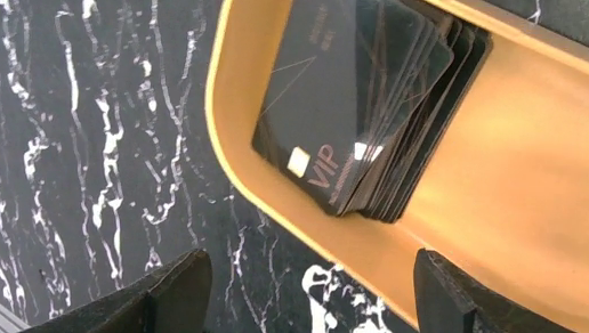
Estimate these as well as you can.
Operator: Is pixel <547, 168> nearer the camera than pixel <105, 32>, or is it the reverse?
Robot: Of pixel <547, 168> and pixel <105, 32>, nearest the camera position is pixel <547, 168>.
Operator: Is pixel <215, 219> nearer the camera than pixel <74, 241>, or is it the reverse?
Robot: Of pixel <215, 219> and pixel <74, 241>, nearest the camera position is pixel <215, 219>.
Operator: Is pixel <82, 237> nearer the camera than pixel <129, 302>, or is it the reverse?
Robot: Of pixel <82, 237> and pixel <129, 302>, nearest the camera position is pixel <129, 302>.
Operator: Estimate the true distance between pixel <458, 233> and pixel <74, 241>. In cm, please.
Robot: Measured point to point, pixel <458, 233> and pixel <74, 241> are 35.2 centimeters apart.
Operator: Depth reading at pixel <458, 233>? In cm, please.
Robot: The picture puts pixel <458, 233> at a depth of 19.2 centimeters.
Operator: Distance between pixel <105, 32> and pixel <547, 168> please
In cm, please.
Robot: The Euclidean distance from pixel <105, 32> to pixel <547, 168> measures 27.7 centimeters.
